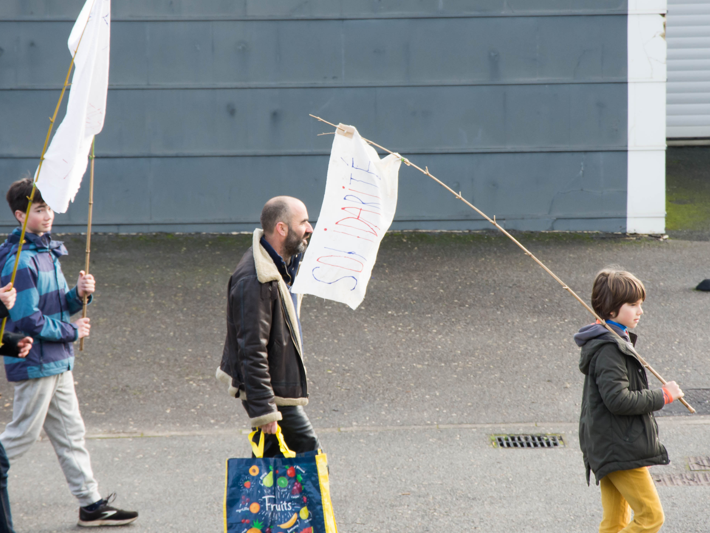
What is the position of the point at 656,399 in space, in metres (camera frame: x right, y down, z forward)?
(1.29, 0.57, 7.90)

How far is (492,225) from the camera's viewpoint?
879 inches

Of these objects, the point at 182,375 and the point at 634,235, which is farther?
the point at 634,235

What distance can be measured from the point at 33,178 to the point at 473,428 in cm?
359

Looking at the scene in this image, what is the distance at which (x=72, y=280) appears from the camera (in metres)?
18.7

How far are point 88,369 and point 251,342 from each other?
661 centimetres

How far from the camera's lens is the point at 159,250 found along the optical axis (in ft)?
68.8

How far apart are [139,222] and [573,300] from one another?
6227 mm

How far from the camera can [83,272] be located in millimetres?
10027

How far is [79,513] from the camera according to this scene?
10189 millimetres

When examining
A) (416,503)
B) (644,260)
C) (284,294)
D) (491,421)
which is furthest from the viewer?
(644,260)

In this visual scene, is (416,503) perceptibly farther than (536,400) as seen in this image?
No

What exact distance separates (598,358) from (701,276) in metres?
11.4

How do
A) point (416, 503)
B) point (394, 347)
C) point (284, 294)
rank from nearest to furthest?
point (284, 294) < point (416, 503) < point (394, 347)

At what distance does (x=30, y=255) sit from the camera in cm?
968

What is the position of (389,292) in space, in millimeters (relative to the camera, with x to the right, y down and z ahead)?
(340, 260, 18362)

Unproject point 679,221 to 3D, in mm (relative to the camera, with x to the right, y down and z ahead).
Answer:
(4069, -567, 23072)

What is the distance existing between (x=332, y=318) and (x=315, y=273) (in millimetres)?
8350

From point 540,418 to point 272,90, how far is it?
9.54 metres

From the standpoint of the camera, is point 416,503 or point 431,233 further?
point 431,233

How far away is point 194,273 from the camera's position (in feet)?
63.8

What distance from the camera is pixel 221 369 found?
356 inches

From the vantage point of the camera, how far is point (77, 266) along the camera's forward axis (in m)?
19.9
